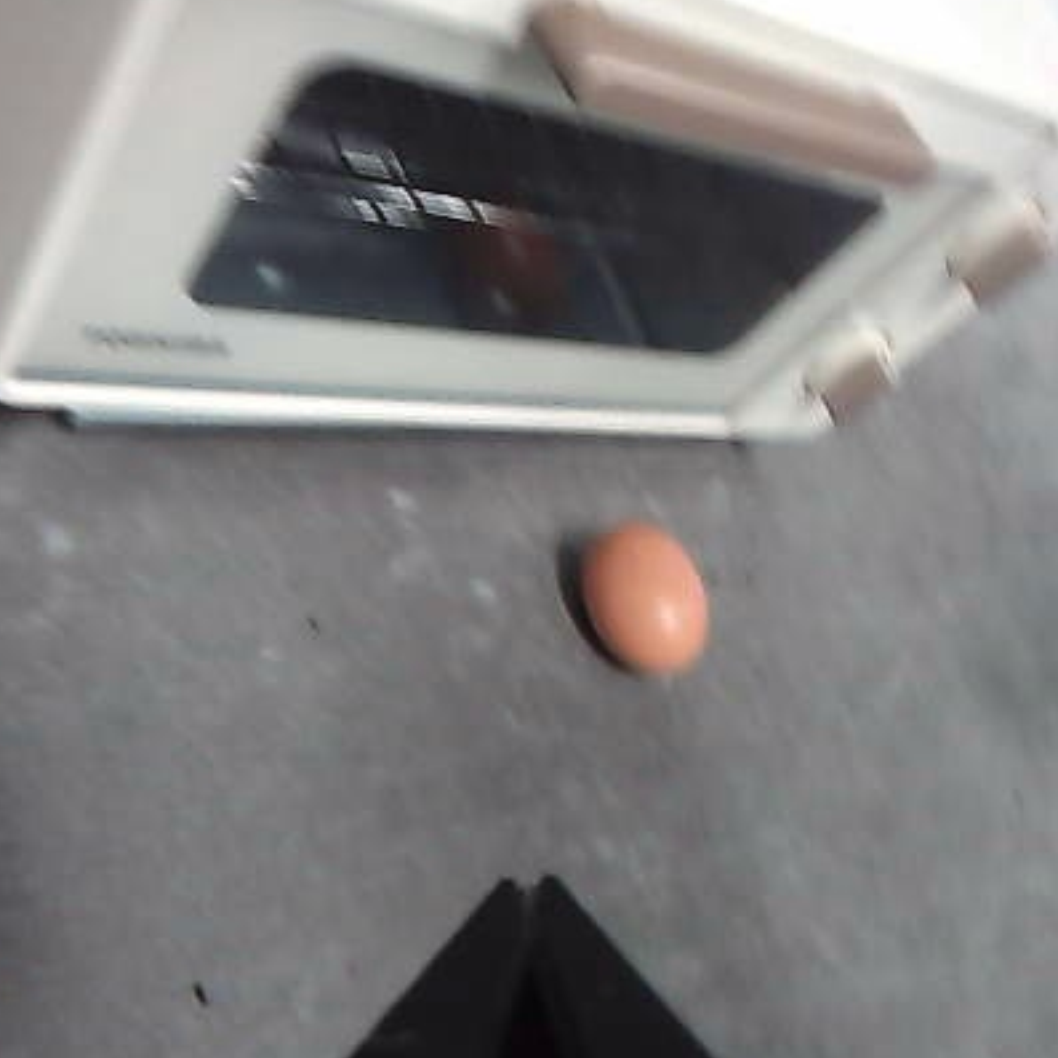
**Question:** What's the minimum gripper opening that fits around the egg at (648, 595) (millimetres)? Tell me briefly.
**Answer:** About 44 mm, judging by the image.

